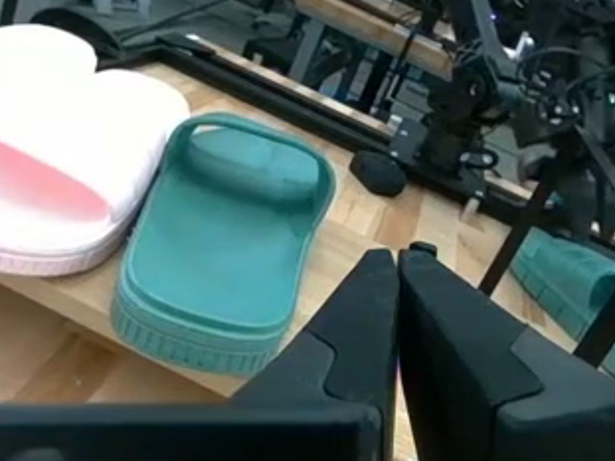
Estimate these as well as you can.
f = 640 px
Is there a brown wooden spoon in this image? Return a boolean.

False

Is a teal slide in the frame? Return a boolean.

True

